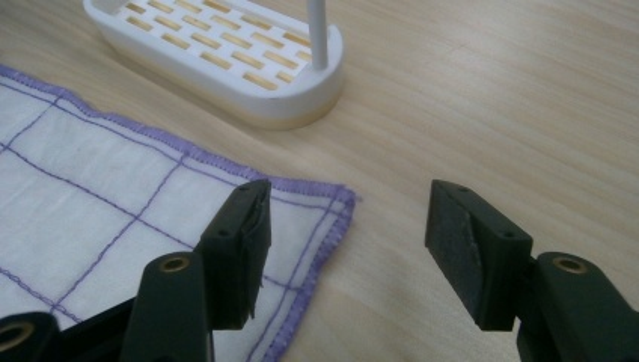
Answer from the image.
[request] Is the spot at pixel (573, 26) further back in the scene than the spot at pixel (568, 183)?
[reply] Yes.
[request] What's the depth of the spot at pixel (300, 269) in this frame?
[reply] Around 0.139 meters.
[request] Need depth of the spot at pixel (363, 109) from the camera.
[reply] Around 0.176 meters.
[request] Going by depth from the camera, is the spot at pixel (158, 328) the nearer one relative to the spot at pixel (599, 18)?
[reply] Yes.
